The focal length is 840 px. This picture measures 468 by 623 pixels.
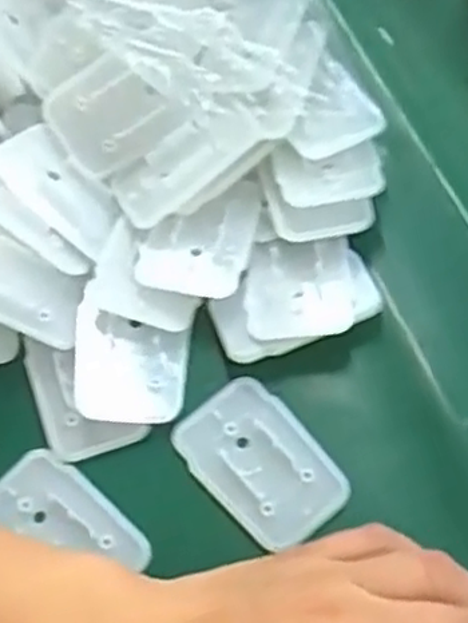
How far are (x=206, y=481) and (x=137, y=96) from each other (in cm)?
17.0

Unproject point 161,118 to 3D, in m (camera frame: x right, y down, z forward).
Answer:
(-0.031, -0.083, 0.379)

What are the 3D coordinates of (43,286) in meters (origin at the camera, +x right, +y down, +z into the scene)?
(-0.079, -0.010, 0.361)

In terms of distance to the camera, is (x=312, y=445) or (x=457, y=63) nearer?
(x=312, y=445)

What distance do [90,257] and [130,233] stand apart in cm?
2.0

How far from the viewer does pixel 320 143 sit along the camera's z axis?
367mm

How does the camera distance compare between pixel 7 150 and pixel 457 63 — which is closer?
pixel 7 150

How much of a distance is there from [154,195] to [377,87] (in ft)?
0.400

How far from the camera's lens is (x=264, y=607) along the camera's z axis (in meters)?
0.257

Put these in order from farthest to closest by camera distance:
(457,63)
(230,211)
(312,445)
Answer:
(457,63)
(230,211)
(312,445)

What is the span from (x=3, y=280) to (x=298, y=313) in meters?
0.121

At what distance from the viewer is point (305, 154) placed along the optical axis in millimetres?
365

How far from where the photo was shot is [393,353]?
345mm

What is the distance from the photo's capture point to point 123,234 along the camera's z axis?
0.371 meters

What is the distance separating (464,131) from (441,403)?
15.2 cm

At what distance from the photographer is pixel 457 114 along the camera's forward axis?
415 mm

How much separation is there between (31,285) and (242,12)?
0.152m

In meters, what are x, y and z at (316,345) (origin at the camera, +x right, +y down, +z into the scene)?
(0.034, 0.014, 0.345)

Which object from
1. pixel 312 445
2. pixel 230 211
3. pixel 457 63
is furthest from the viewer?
pixel 457 63

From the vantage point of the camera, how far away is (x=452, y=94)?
421mm

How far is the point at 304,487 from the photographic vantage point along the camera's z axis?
0.327 m

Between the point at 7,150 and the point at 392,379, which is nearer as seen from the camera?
the point at 392,379

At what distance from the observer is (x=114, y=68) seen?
1.237 ft
